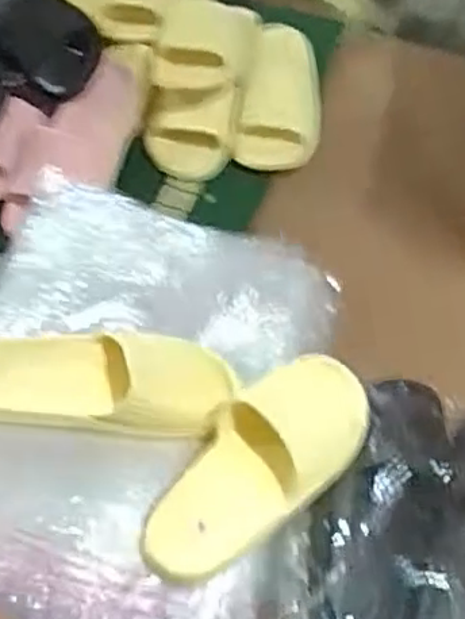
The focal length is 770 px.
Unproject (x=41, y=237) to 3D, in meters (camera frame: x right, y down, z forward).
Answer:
(-0.194, -0.073, 0.777)

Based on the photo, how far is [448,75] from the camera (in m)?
1.105

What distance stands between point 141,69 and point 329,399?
479 millimetres

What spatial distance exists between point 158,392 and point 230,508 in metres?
0.121

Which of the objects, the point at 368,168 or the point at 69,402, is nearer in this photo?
the point at 69,402

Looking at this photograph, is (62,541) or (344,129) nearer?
(62,541)

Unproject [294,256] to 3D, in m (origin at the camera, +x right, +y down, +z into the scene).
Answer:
(0.064, -0.055, 0.813)

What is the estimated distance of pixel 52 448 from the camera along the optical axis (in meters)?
0.675

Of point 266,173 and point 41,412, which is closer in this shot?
point 41,412

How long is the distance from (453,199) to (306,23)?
1.211ft

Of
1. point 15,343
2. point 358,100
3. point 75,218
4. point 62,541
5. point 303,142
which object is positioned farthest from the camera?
point 358,100

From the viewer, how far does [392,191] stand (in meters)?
1.249

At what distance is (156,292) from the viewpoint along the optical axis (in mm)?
787

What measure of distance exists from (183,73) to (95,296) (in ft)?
1.000

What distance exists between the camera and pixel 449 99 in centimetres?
113.1

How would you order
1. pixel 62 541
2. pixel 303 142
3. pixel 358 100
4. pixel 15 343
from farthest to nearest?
pixel 358 100
pixel 303 142
pixel 15 343
pixel 62 541

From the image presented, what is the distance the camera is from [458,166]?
1.199 meters

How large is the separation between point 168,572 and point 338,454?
0.595ft

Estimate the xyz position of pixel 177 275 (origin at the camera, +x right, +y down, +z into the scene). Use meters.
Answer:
(-0.057, -0.035, 0.799)

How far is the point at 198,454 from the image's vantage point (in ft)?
2.236

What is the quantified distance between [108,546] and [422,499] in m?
0.275

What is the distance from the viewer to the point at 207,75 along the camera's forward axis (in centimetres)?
90.1

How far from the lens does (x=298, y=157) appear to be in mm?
943
